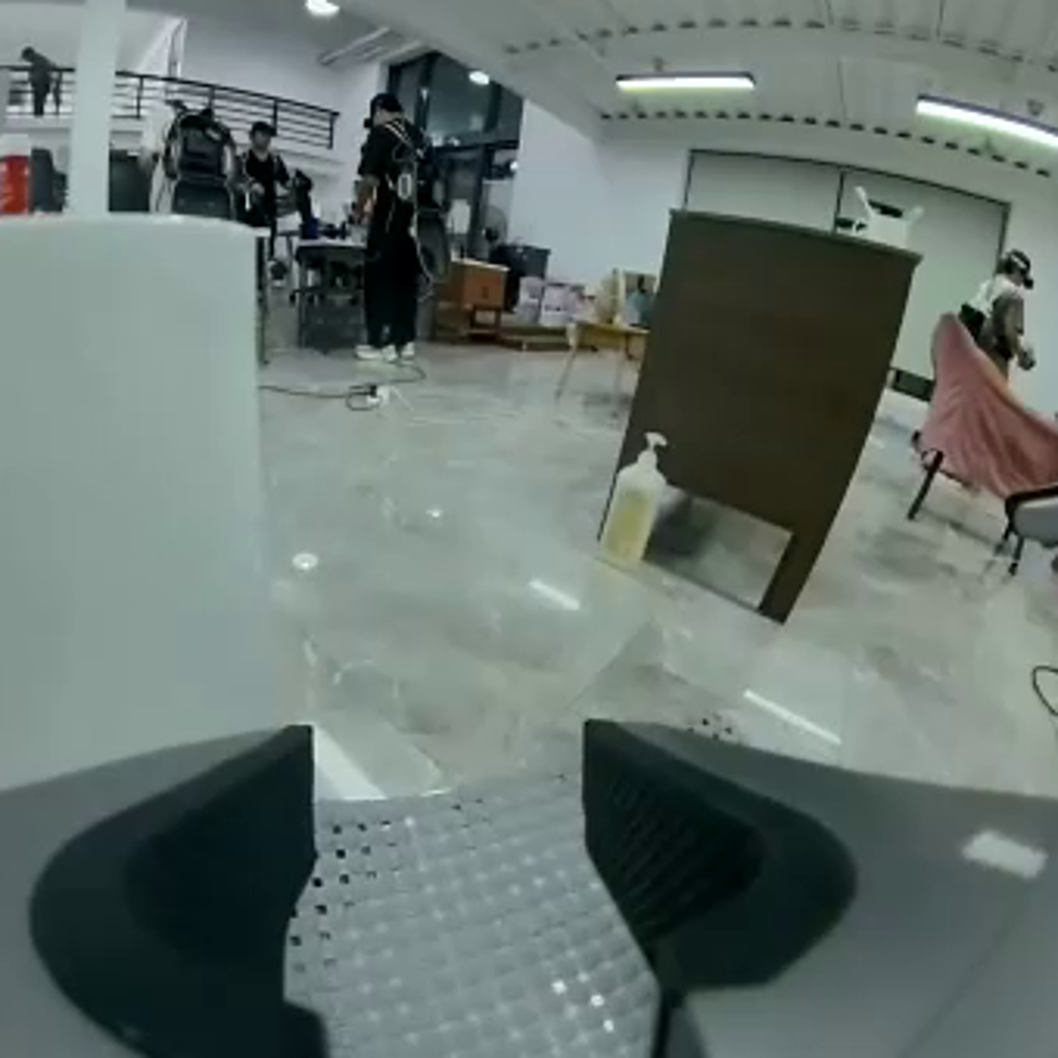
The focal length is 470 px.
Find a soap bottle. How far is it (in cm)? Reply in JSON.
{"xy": [639, 486], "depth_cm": 94.0}
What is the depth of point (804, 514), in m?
0.805
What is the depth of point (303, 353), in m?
3.108
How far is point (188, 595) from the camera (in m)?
0.272
